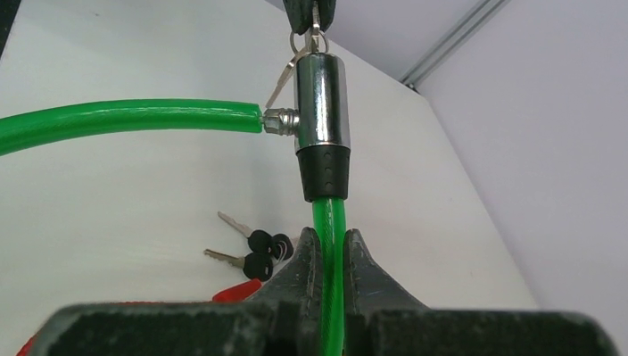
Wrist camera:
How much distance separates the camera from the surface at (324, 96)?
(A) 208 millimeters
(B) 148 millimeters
B
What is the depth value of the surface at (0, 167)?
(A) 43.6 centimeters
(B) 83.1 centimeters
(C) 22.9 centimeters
C
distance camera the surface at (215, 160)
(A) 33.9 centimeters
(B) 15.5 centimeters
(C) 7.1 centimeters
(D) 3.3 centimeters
A
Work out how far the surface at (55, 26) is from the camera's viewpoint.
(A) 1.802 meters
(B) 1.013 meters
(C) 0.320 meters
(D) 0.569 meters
C
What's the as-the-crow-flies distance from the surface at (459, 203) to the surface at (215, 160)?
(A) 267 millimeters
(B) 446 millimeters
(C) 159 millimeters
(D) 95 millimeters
B
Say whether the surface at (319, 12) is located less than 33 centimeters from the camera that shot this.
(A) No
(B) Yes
B
